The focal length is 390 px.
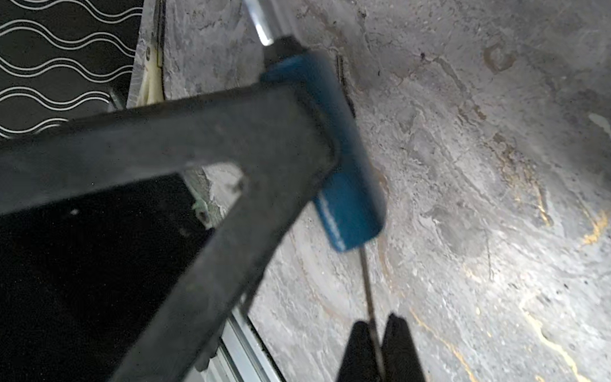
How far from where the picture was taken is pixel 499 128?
0.156 m

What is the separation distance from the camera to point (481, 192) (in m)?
0.167

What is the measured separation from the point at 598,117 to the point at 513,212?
0.164ft

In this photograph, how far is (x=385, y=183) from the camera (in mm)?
212

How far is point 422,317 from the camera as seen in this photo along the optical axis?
0.201 m

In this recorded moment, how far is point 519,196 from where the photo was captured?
153mm

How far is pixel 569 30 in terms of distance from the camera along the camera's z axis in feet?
0.419

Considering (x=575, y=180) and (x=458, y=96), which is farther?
(x=458, y=96)

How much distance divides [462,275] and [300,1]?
19.5 centimetres

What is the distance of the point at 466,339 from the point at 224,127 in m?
0.166

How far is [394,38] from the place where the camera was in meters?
0.197

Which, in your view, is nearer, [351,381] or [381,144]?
[351,381]

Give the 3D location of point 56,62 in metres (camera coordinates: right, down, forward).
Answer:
(-0.316, -0.163, 0.553)

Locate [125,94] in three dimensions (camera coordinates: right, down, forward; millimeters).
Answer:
(-259, -139, 617)

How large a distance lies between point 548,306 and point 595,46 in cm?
9.9

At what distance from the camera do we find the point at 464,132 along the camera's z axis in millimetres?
170

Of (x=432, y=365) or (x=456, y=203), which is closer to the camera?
(x=456, y=203)

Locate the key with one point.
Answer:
(368,288)
